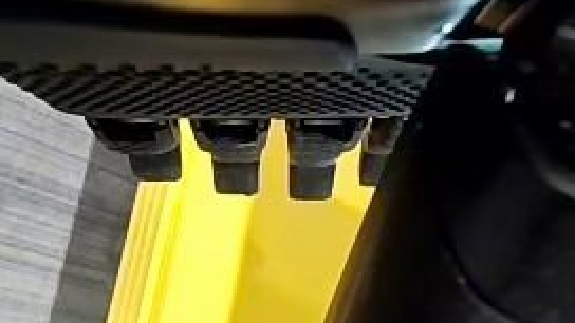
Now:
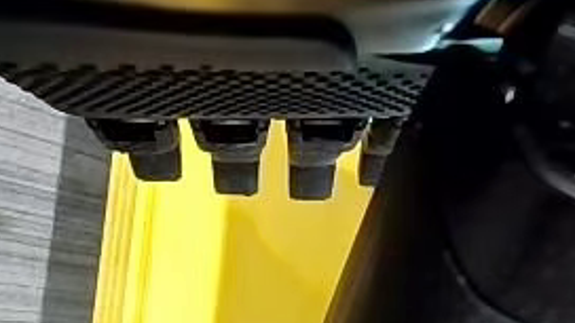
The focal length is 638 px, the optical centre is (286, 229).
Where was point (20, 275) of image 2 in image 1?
[32, 283]
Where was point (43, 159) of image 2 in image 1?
[67, 171]
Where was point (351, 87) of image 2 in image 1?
on the gripper
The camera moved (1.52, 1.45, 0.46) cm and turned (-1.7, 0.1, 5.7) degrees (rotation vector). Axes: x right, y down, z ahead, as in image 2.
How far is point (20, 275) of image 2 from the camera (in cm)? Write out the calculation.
Match in image 1: (32, 283)
Lens distortion: small
Without the rotation = (32, 283) rotated by (1.7, -0.1, -5.7) degrees = (37, 289)
Disparity in x = 37 - 20 = 17 px
Pixels from centre = 37 - 286 = -249 px
Depth = (focal length * move right - pixels from centre * move ahead) / disparity = (638 * 1.52 - (-249) * 0.46) / 17 = (969.76 - (-114.54)) / 17 = 1084.3 / 17 = 63.8 cm
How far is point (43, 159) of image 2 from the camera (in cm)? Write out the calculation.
Match in image 1: (67, 171)
Lens distortion: small
Without the rotation = (67, 171) rotated by (1.7, -0.1, -5.7) degrees = (60, 174)
Disparity in x = 60 - 43 = 17 px
Pixels from centre = 60 - 286 = -226 px
Depth = (focal length * move right - pixels from centre * move ahead) / disparity = (638 * 1.52 - (-226) * 0.46) / 17 = (969.76 - (-103.96)) / 17 = 1073.72 / 17 = 63.2 cm
